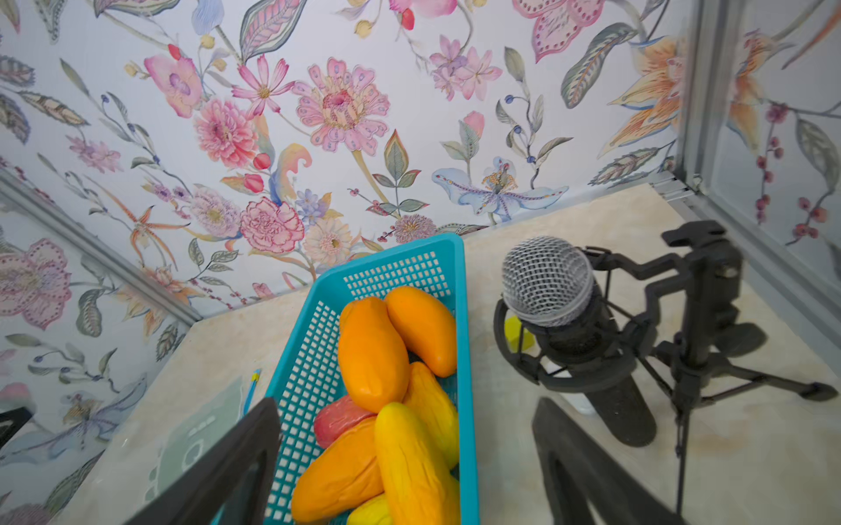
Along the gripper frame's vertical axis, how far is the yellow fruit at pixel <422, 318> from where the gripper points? down by 164 millimetres
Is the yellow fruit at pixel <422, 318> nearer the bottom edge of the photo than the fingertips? no
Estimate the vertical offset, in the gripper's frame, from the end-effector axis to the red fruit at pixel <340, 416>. down by 243 millimetres
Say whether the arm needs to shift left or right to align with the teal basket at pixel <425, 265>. right
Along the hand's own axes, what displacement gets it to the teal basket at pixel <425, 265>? right by 18 millimetres, down by 132 millimetres, forward by 335 millimetres
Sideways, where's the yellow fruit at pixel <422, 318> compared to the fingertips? right by 12 millimetres
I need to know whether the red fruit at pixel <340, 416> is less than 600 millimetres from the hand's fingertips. yes
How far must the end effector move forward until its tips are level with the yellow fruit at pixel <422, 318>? 255 millimetres
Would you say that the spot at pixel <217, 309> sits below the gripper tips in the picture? no
